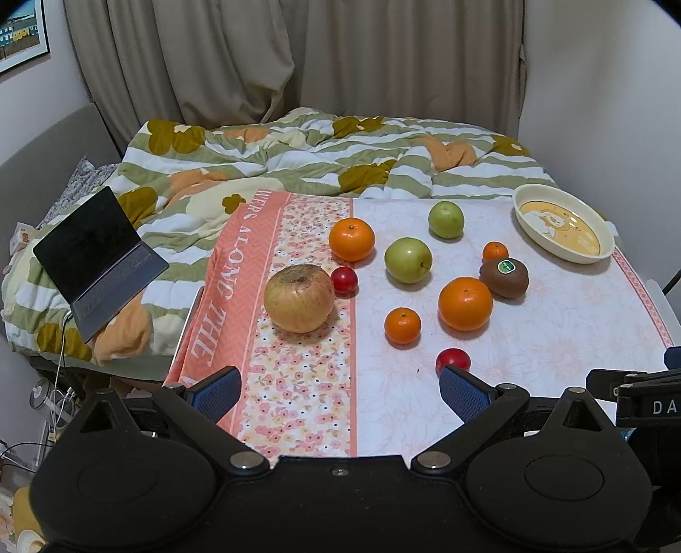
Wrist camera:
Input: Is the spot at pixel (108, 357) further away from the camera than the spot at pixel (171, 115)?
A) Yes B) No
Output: B) No
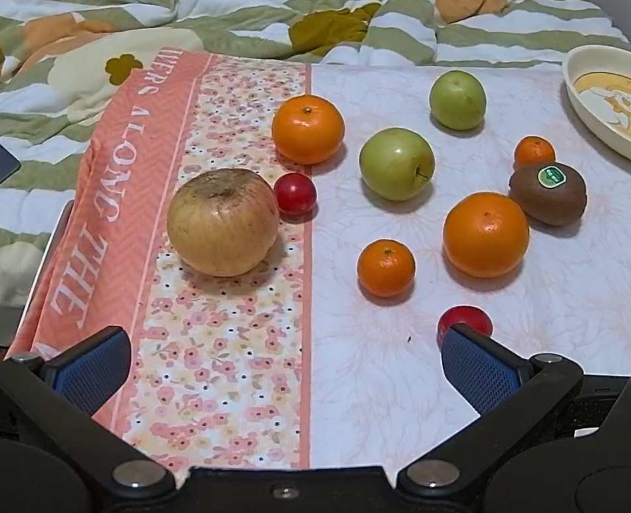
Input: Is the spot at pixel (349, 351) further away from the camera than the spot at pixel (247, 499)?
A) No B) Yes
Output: B) Yes
